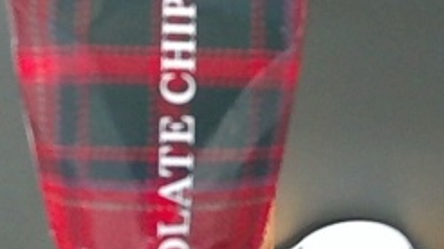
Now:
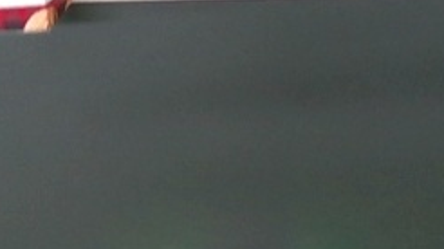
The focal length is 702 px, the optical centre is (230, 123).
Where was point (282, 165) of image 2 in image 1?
[420, 116]
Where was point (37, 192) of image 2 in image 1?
hidden
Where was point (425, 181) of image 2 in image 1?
out of view
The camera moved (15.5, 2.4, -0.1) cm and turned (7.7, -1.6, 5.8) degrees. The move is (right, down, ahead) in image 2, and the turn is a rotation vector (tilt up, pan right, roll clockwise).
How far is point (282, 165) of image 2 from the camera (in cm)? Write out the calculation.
In image 1: (420, 116)
Lens distortion: small
Corrected for the turn = (420, 116) rotated by (-7.7, 1.6, -5.8) degrees = (445, 190)
Shift in x = 445 - 282 = 163 px
Pixels from centre = 445 - 230 = 215 px
Depth = (focal length * move right - pixels from centre * move ahead) / shift = (702 * 15.5 - 215 * (-0.1)) / 163 = (10881 - (-21.5)) / 163 = 10902.5 / 163 = 66.9 cm
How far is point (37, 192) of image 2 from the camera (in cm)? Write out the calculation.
In image 1: hidden, so can't triangulate
Estimated depth ~ 66.5 cm
